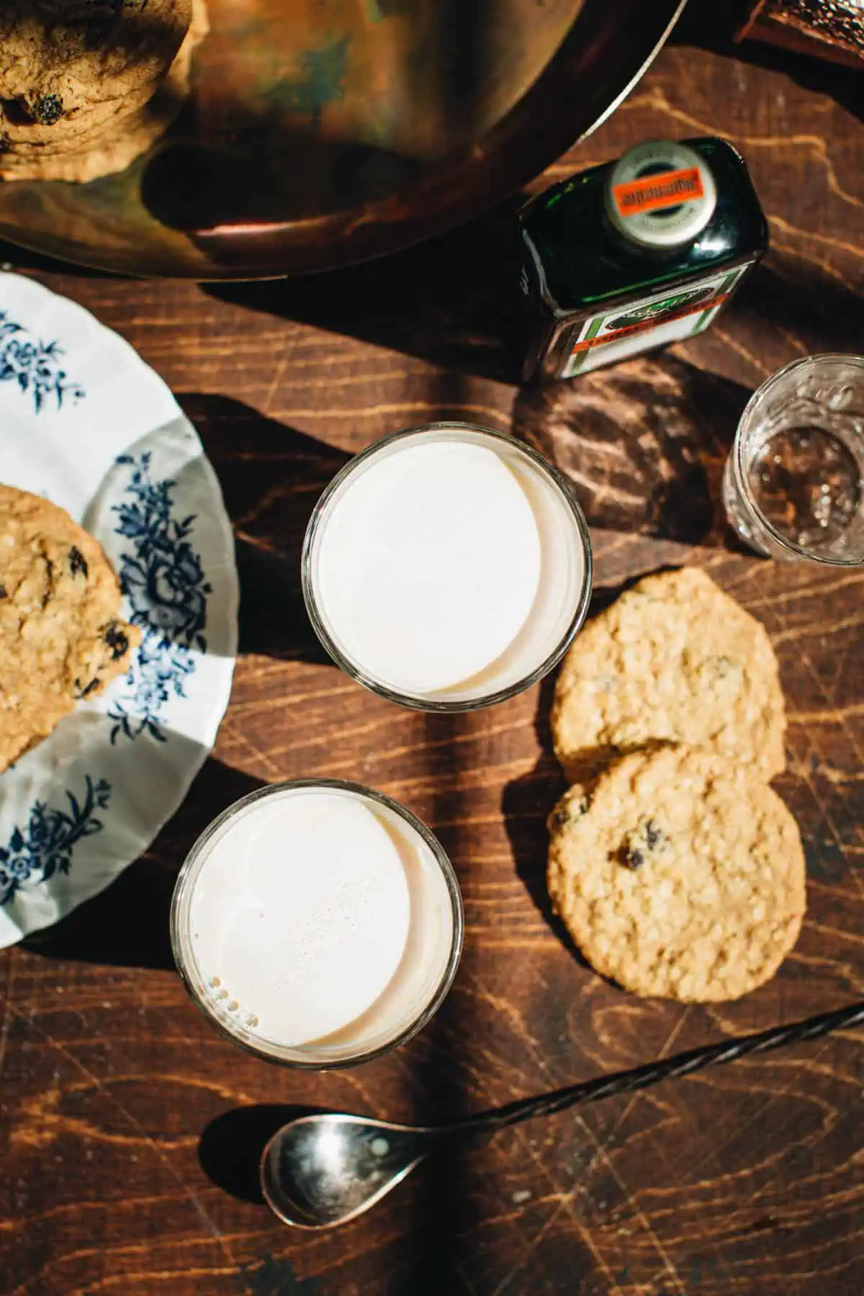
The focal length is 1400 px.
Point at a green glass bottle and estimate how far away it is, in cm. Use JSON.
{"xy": [636, 254], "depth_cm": 36.1}
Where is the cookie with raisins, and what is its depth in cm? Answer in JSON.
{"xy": [679, 874], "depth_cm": 41.3}
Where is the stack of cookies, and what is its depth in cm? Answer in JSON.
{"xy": [677, 797], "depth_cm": 41.1}
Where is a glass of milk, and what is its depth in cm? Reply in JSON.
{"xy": [316, 924], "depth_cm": 38.7}
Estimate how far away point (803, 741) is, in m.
0.424
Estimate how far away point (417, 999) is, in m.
0.387
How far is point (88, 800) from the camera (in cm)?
40.0
